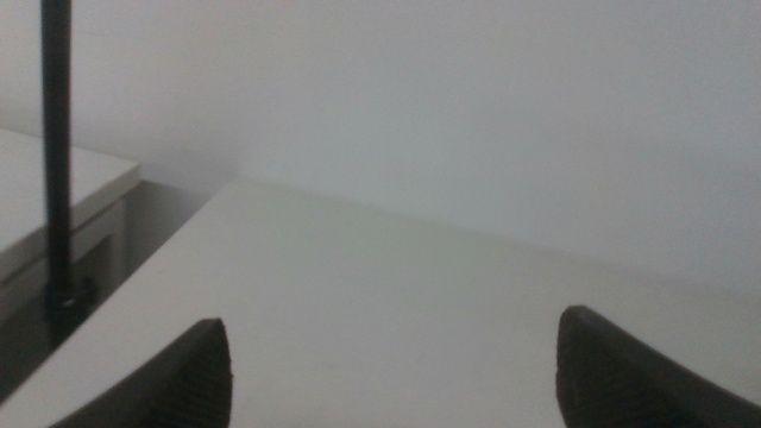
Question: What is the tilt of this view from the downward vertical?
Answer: roughly 66 degrees

